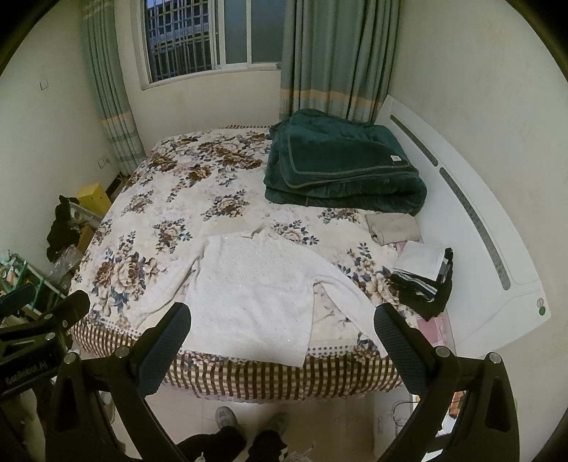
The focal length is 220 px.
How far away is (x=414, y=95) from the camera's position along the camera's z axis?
0.979 meters

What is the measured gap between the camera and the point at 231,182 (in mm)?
1174

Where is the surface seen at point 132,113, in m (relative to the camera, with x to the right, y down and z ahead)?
(-1.521, -1.300, 1.563)

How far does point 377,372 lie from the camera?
0.603 metres

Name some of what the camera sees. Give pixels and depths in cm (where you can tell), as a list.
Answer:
- white knit sweater [256, 288]: 79.0 cm
- folded dark green blanket [340, 166]: 91.5 cm
- floral bedspread [159, 213]: 102.6 cm
- beige folded garment [392, 227]: 95.9 cm
- white headboard [479, 220]

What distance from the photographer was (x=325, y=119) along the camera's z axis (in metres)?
1.282

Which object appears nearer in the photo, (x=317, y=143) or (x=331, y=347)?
(x=331, y=347)

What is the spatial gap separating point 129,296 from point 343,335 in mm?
865

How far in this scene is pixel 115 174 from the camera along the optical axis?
1903 mm

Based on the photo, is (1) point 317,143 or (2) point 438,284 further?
(1) point 317,143

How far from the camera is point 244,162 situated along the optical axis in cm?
128.1

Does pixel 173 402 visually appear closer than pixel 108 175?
Yes

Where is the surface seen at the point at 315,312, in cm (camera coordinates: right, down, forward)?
(12.3, 25.6, 74.5)

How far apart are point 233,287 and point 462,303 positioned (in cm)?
95.1

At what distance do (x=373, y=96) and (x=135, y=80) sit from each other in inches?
85.55

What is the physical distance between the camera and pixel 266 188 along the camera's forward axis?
3.565ft

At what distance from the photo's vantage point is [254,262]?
0.866 meters

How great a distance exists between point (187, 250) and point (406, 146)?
4.535ft
